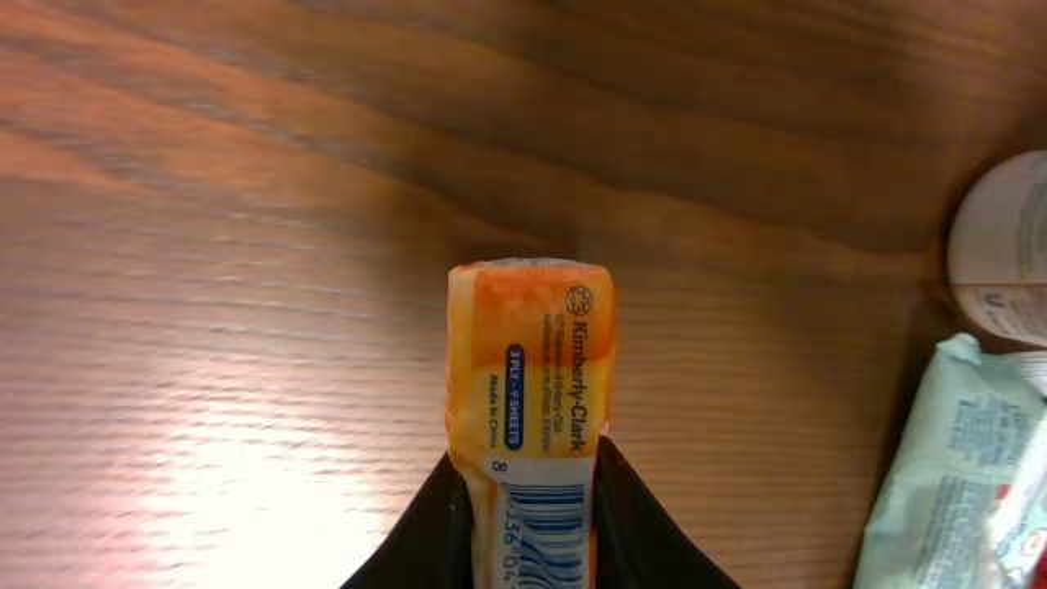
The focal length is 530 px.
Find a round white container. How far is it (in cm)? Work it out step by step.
Location: (1000, 246)
Edges: (997, 166), (997, 334)
Apparent size = 334 - 166 = 168 px
Real size ≈ 5.8 cm
Distance = focal length · real size / apparent size = 530 · 5.8 / 168 = 18.3 cm
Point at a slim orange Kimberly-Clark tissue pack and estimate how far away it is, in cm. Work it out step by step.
Location: (532, 368)
Edges: (445, 422), (605, 425)
Apparent size = √((605 - 445)² + (425 - 422)²) = 160 px
Real size ≈ 2.4 cm
Distance = focal length · real size / apparent size = 530 · 2.4 / 160 = 8.0 cm
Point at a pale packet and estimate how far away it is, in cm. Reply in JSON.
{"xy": [959, 475], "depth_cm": 17.9}
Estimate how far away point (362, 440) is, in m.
0.149
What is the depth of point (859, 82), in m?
0.173
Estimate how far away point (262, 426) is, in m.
0.142
